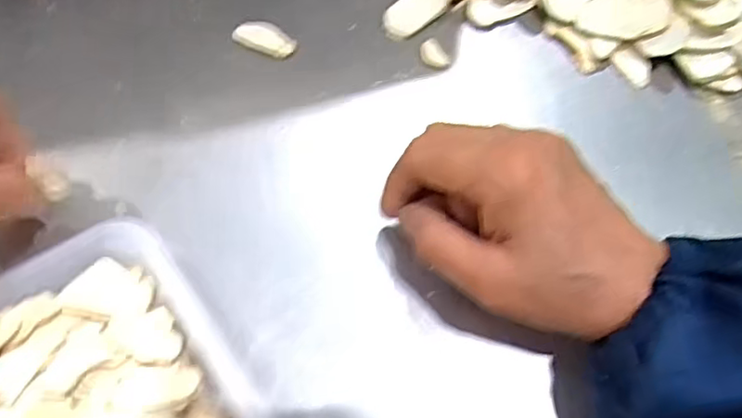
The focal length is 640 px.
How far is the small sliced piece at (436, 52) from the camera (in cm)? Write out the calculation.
Edge pixels: (423, 42), (444, 69)
Actual size ≈ 1.9 cm
Apparent size = √((444 − 423)² + (69 − 42)²) = 34 px
Distance from the camera = focal length × actual size ÷ apparent size = 640 × 1.9 ÷ 34 = 35.8 cm
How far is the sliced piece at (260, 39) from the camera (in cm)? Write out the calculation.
Edge pixels: (236, 27), (296, 49)
Actual size ≈ 3.7 cm
Apparent size = √((296 − 236)² + (49 − 27)²) = 64 px
Distance from the camera = focal length × actual size ÷ apparent size = 640 × 3.7 ÷ 64 = 37.0 cm
